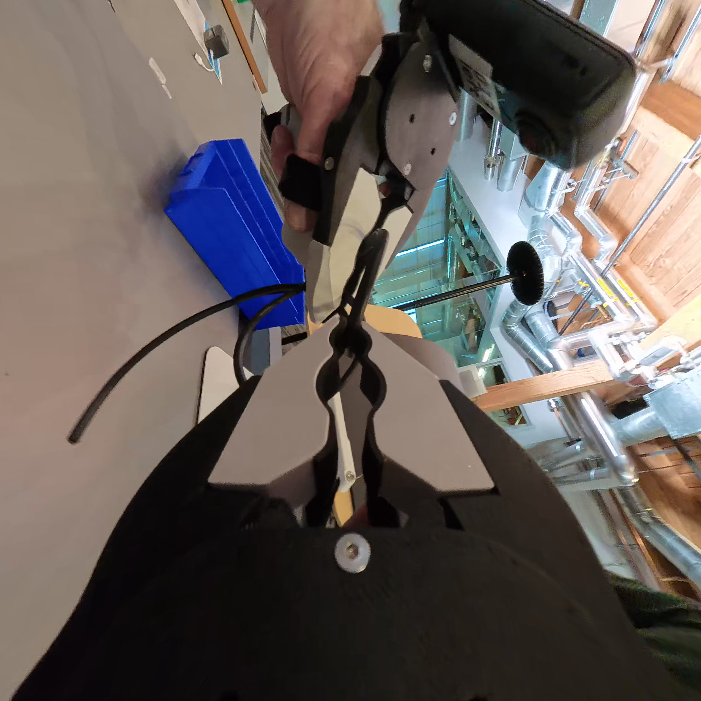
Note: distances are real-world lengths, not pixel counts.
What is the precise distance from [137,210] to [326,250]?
35.3 centimetres

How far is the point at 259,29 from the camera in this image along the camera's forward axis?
1686 millimetres

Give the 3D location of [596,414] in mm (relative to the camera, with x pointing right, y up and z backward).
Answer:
(2147, -562, -2564)

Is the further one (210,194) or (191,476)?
(210,194)

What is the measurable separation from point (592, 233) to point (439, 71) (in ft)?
11.892

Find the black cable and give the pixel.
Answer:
[170, 334]

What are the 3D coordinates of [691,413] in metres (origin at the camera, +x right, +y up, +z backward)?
(2.054, -0.377, -1.771)

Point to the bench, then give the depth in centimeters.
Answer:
(94,228), 30.5 centimeters

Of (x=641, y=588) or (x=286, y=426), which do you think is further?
(x=641, y=588)

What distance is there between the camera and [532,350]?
353.0 centimetres

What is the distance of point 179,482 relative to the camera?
64mm

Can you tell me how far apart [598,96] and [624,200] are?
397.9 cm

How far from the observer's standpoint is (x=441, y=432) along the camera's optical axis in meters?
0.077

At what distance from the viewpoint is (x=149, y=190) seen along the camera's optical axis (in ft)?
1.323

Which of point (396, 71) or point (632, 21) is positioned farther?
point (632, 21)

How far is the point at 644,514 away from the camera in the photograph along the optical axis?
2.609 meters

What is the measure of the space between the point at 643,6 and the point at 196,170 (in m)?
3.164

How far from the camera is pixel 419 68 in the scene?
0.135 metres

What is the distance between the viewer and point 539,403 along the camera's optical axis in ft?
12.194
